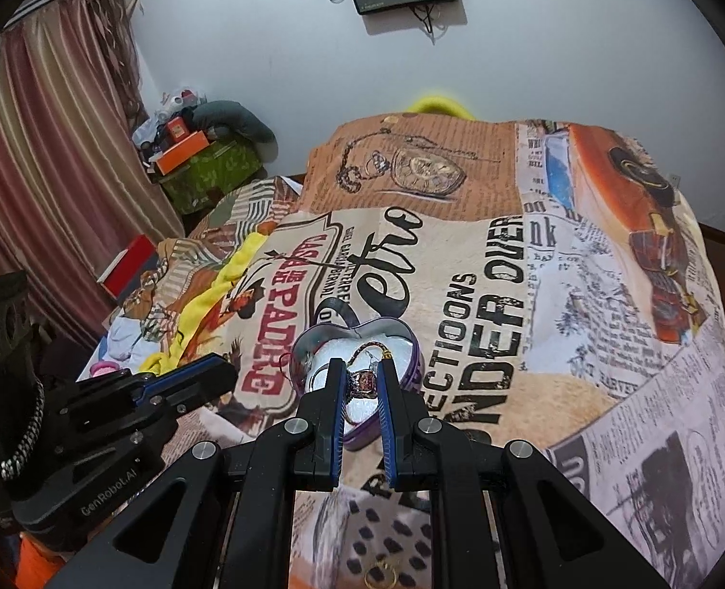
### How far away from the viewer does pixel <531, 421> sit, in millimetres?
150 millimetres.

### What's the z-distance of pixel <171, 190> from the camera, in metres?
1.351 metres.

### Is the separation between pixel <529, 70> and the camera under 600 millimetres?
Nope.

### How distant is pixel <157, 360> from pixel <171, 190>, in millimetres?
1263 millimetres.

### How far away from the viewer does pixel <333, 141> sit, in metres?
0.536 metres.

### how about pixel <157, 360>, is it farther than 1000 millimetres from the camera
Nope.

